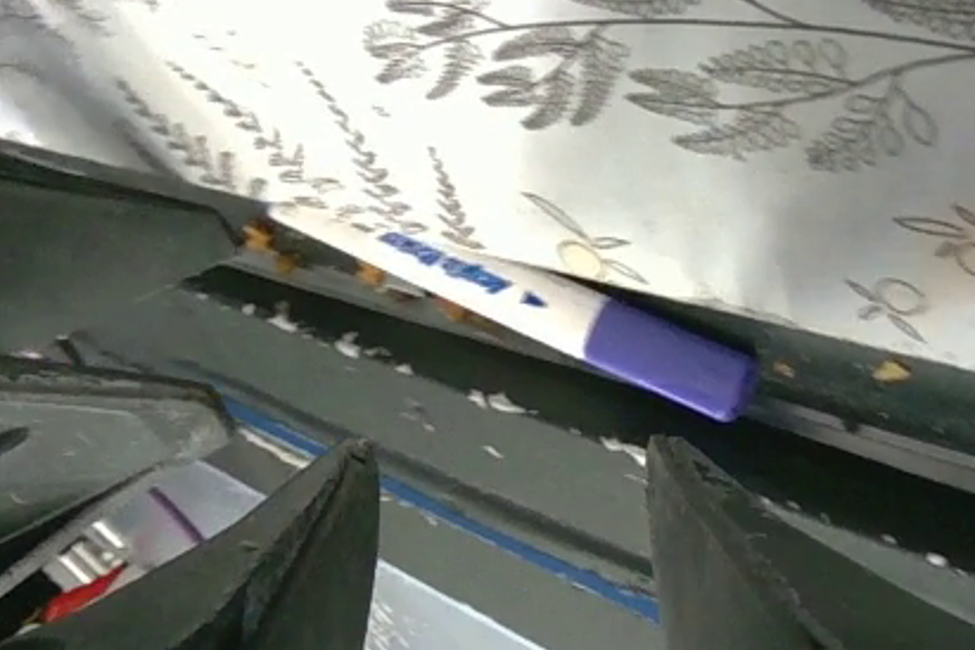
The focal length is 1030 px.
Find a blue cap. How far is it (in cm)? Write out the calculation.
Position in the image: (644, 347)
Edges: (591, 328), (750, 395)
Apparent size = sqrt((750 - 591)^2 + (395 - 328)^2) = 173 px
Real size: about 3.2 cm
Distance = focal length * real size / apparent size = 1030 * 3.2 / 173 = 19.1 cm
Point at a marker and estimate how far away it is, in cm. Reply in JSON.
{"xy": [539, 304], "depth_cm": 19.7}
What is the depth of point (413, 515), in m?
0.29
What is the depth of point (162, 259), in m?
0.24
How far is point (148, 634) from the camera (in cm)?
7.7
